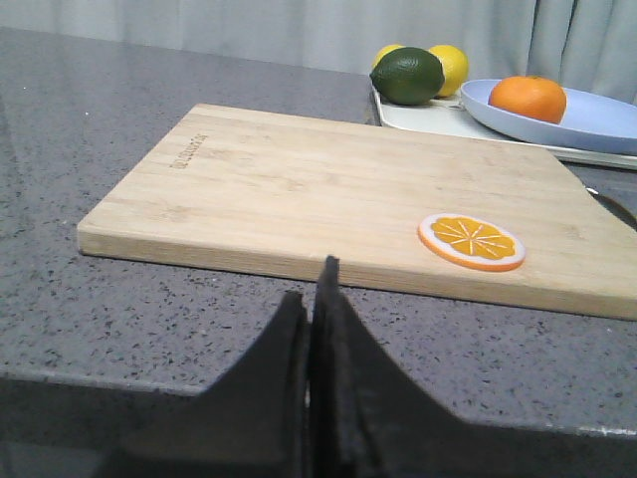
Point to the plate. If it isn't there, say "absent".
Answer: (x=598, y=119)
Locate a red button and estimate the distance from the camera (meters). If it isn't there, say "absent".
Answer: absent
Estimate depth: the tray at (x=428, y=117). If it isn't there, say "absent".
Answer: The distance between the lens and the tray at (x=428, y=117) is 0.573 meters.
